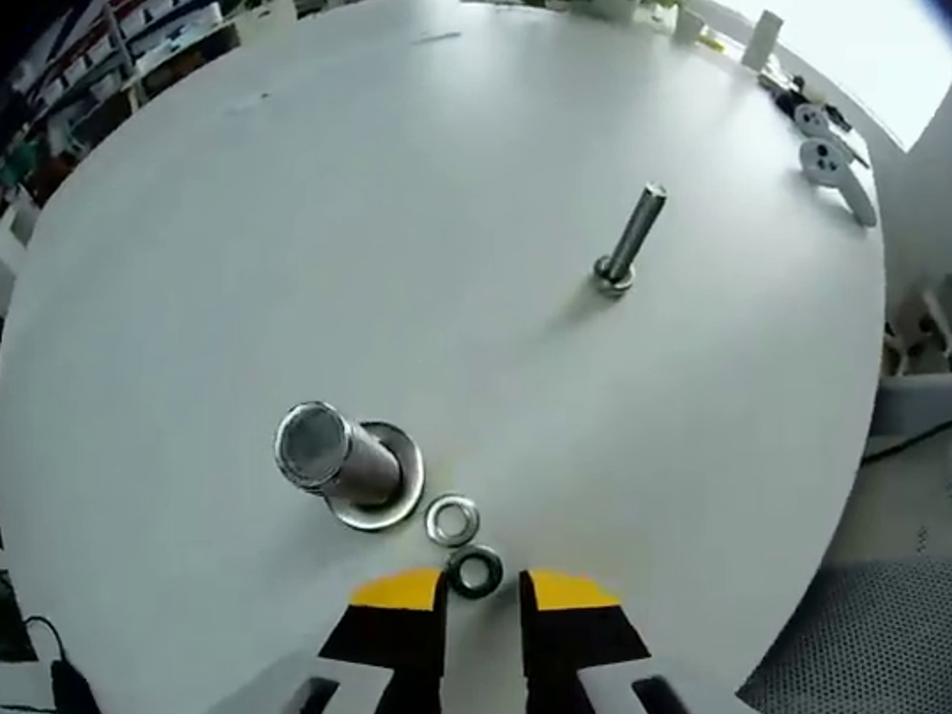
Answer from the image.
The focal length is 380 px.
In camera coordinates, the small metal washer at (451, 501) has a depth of 133 mm.
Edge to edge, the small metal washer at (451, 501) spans 20 mm.
